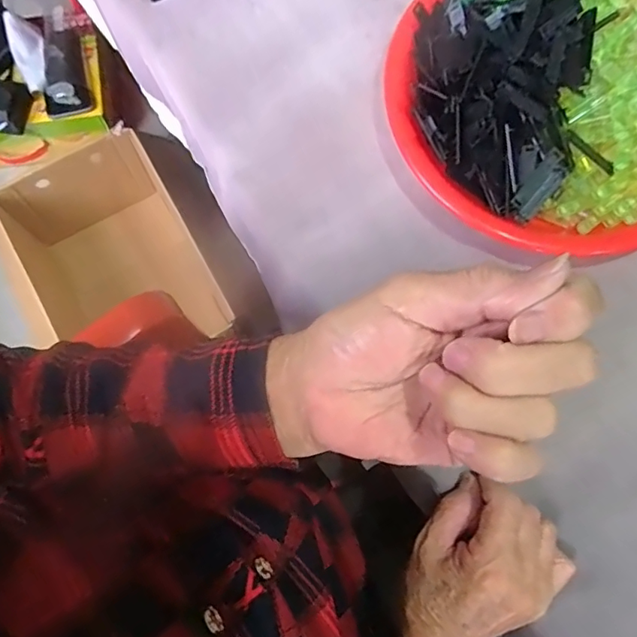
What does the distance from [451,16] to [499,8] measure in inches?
1.37

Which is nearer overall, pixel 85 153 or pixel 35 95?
pixel 85 153

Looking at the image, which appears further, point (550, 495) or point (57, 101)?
point (57, 101)

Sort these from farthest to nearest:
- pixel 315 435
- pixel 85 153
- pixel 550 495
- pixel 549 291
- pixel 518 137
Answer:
pixel 85 153 → pixel 518 137 → pixel 550 495 → pixel 315 435 → pixel 549 291

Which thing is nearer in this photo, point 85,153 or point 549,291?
point 549,291

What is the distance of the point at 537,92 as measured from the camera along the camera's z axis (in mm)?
379

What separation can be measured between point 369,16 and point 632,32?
0.197 metres

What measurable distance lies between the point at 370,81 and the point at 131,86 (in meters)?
0.722

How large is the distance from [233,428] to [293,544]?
0.360 ft

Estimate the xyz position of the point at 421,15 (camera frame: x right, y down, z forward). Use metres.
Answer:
(0.077, -0.229, 0.419)

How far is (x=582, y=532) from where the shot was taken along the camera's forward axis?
0.342 meters

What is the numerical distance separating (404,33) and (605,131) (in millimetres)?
167

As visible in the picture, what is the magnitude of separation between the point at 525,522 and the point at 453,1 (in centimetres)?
38.4

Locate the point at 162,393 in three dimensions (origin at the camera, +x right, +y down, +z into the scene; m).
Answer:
(-0.078, 0.038, 0.250)

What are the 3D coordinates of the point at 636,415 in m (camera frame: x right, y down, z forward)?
(0.221, 0.069, 0.364)

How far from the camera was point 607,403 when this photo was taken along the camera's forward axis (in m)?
0.366

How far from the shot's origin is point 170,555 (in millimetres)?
248

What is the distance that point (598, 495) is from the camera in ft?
1.145

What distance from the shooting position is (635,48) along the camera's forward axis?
410 mm

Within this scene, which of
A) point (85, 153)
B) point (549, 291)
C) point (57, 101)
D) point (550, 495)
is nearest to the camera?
point (549, 291)

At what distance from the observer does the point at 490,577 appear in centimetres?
28.7

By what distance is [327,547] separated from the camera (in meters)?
0.342

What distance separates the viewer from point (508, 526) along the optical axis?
299 mm
